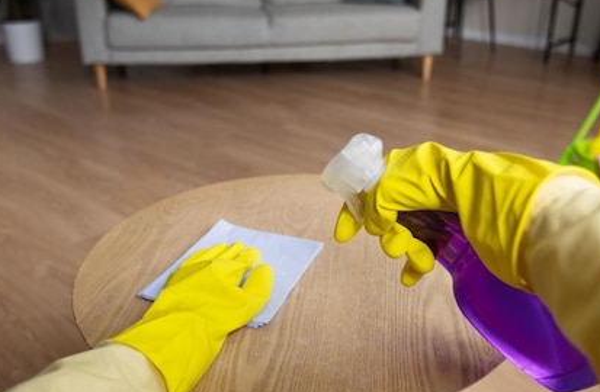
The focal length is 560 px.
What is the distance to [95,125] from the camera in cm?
292

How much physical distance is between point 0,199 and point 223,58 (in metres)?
1.85

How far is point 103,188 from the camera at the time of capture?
7.21 feet

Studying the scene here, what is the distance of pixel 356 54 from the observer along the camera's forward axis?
368 centimetres

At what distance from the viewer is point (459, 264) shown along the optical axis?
1.95 feet

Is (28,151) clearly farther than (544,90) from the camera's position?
No

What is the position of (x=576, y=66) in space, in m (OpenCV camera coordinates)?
(2.02, -0.95, 4.05)

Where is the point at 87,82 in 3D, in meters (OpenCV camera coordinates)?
(-1.37, -0.73, 3.76)

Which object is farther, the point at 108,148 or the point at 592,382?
the point at 108,148

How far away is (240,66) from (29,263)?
9.06 ft

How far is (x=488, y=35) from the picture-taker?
5.03 m

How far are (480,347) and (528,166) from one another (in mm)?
361

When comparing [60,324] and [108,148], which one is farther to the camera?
[108,148]

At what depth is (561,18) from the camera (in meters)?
4.49

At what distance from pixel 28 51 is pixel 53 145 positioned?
2060mm

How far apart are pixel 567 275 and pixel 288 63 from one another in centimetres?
405

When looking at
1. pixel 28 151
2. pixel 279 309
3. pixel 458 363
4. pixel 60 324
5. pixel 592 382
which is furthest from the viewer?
pixel 28 151

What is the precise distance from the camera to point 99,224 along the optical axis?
1.92m

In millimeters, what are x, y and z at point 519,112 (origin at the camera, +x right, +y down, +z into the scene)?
(1189, -450, 2999)

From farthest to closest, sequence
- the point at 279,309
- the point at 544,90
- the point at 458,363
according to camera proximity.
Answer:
the point at 544,90, the point at 279,309, the point at 458,363

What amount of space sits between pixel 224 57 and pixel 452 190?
10.9 ft

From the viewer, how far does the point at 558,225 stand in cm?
34

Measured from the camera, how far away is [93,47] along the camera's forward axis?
3485 mm
